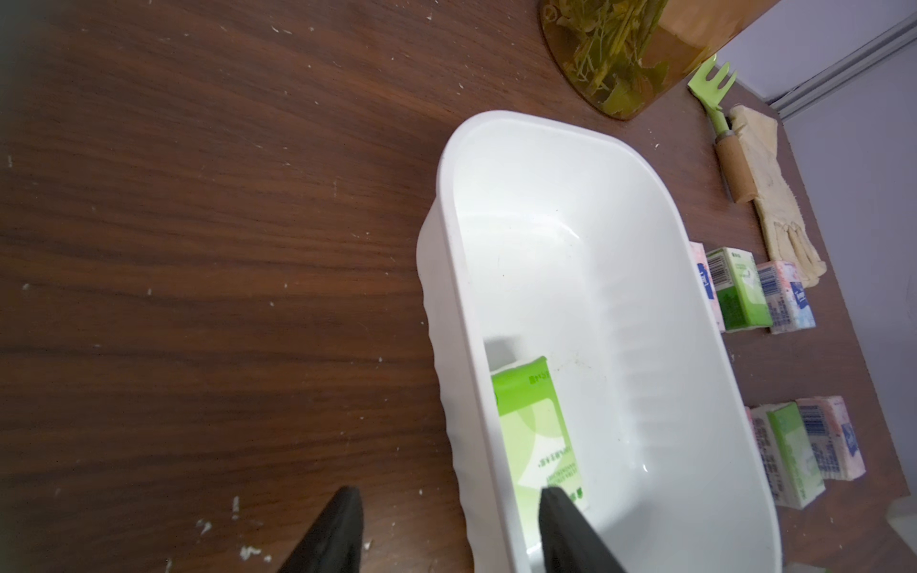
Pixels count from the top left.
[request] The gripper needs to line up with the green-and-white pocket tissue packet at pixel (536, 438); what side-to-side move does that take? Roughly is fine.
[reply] It's 4 cm right.
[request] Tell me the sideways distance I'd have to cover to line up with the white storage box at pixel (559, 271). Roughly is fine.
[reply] Roughly 7 cm right for the white storage box at pixel (559, 271).
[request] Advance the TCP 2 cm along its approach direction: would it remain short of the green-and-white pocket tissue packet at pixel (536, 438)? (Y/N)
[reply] Y
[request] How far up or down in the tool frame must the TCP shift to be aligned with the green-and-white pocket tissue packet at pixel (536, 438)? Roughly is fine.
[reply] In the end effector's frame, the vertical correction needed to align with the green-and-white pocket tissue packet at pixel (536, 438) is 3 cm down.
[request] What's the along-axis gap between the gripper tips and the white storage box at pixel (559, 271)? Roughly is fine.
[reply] I'd say 16 cm.
